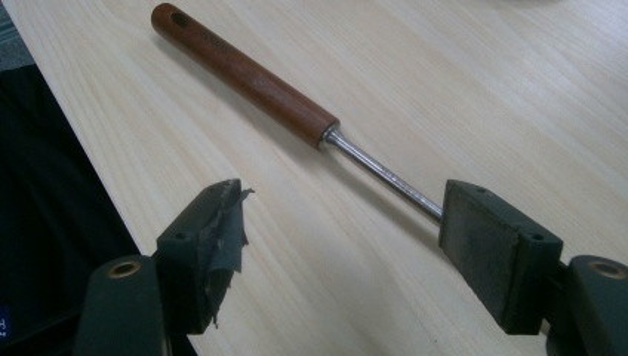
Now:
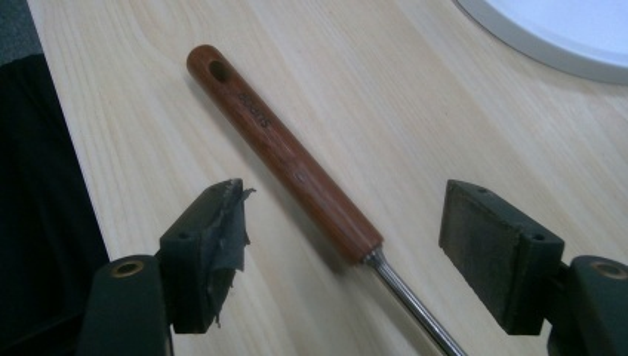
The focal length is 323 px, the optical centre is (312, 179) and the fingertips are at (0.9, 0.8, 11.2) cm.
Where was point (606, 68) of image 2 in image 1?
out of view
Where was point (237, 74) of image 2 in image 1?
[196, 21]
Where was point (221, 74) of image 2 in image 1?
[182, 22]
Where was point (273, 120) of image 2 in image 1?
[231, 47]
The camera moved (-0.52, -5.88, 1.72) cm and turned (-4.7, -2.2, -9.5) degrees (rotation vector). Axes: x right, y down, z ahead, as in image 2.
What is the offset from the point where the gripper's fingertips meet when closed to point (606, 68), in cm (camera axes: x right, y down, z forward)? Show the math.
Match in image 1: out of view, so can't triangulate
Depth ≈ 17.6 cm
Right of the camera ≈ 16.2 cm
Down from the camera ≈ -6.1 cm
From the fingertips = (right, down, depth) - fingertips = (16.2, -6.1, 17.6) - (0.9, 0.8, 11.2) = (15.3, -6.9, 6.4) cm
Between the fingers? no
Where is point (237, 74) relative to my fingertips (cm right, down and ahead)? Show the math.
Match in image 1: (196, 21)
Lens distortion: small
Corrected for the turn = (196, 21) rotated by (4.7, 2.2, 9.5) degrees = (235, -28)
Parallax in y = -28 - 74 = -102 px
Pixels from centre = -28 - 179 = -207 px
Depth = (focal length × move down - pixels from centre × move ahead) / parallax = (323 × (-5.88) - (-207) × 1.72) / (-102) = (-1899.24 - (-356.04)) / (-102) = -1543.2 / (-102) = 15.1 cm
Right of the camera = (x - centre x) × depth / focal length = (237 - 312) × 15.1 / 323 = -3.5 cm
Down from the camera = (y - centre y) × depth / focal length = (74 - 179) × 15.1 / 323 = -4.9 cm
From the fingertips = (right, down, depth) - fingertips = (-3.5, -4.9, 15.1) - (0.9, 0.8, 11.2) = (-4.4, -5.7, 3.9) cm
Between the fingers? no
